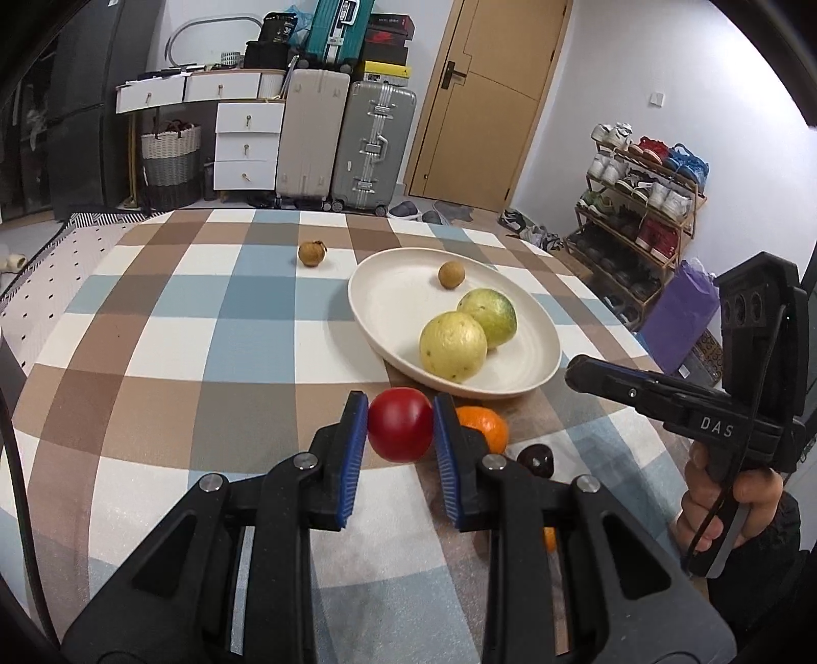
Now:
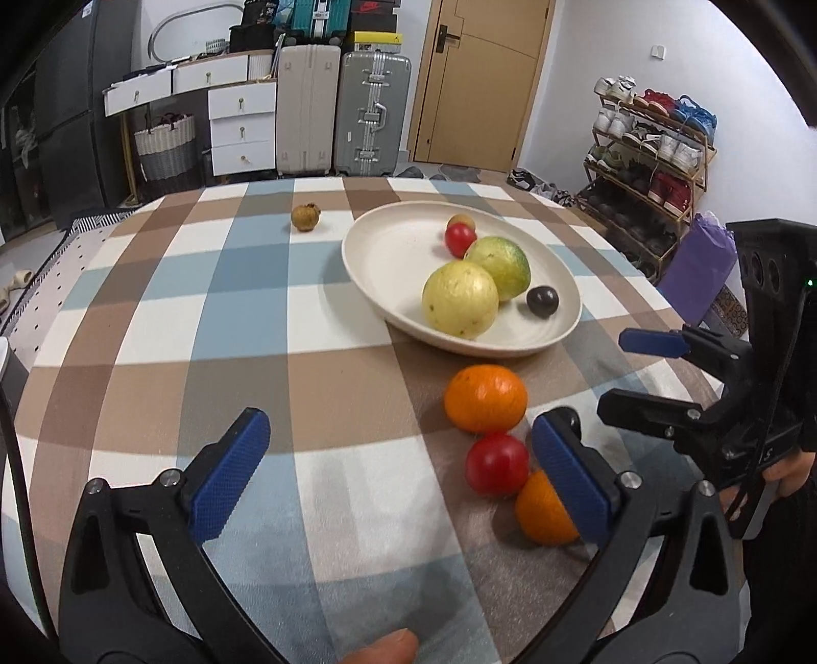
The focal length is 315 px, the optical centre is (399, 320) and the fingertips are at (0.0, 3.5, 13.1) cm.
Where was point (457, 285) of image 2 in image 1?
[452, 335]
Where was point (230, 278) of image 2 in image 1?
[239, 305]
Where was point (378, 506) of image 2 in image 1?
[375, 523]
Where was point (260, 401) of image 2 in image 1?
[269, 425]
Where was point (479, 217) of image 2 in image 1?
[472, 267]
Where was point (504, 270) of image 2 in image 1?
[493, 322]
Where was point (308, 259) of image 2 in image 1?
[314, 294]
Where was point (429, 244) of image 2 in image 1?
[427, 291]
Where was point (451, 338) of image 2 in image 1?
[444, 381]
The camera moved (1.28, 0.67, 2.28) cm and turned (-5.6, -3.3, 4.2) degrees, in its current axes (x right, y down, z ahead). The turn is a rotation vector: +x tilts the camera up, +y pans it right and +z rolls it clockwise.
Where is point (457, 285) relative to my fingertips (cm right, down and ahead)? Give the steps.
Match in image 1: (452, 335)
Lens distortion: small
Corrected for the turn = (452, 335) rotated by (5.6, 3.3, -4.2) degrees = (471, 300)
Disparity in y = 300 - 285 = 15 px
Pixels from centre = 300 - 320 = -20 px
Depth = (focal length * move down - pixels from centre * move ahead) / disparity = (315 * 0.67 - (-20) * 2.28) / 15 = (211.05 - (-45.6)) / 15 = 256.65 / 15 = 17.1 cm
Right of the camera = (x - centre x) * depth / focal length = (457 - 399) * 17.1 / 315 = 3.1 cm
Down from the camera = (y - centre y) * depth / focal length = (285 - 320) * 17.1 / 315 = -1.9 cm
Offset = (right, down, depth) - fingertips = (3.1, -1.9, 17.1) - (0.0, 3.5, 13.1) = (3.1, -5.4, 4.0) cm
Between the fingers? no
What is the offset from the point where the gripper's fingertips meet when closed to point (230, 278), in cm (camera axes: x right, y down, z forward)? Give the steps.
Match in image 1: (239, 305)
Lens distortion: too large to triangulate
Depth by eye: about 22.5 cm
Right of the camera: about -13.6 cm
Down from the camera: about -3.4 cm
Offset = (right, down, depth) - fingertips = (-13.6, -3.4, 22.5) - (0.0, 3.5, 13.1) = (-13.6, -6.9, 9.4) cm
Between the fingers? no
